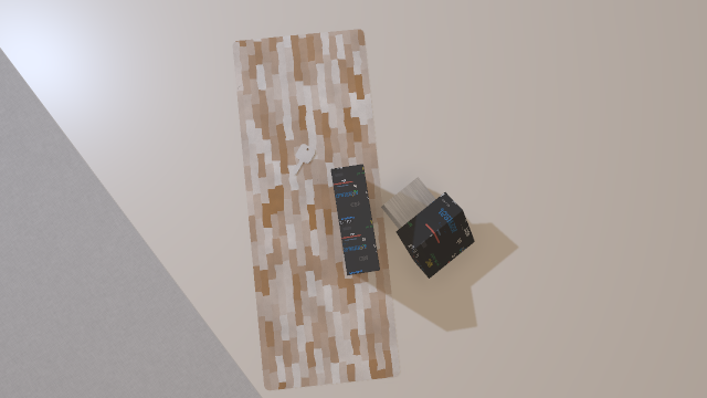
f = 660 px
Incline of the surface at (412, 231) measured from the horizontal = 30 deg
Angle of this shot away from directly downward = 4 deg
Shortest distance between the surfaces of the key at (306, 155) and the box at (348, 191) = 5 cm
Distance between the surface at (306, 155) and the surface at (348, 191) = 21 cm
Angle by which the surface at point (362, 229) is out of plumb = 90 deg
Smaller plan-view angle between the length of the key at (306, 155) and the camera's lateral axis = 60 deg
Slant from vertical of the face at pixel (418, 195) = 90 deg
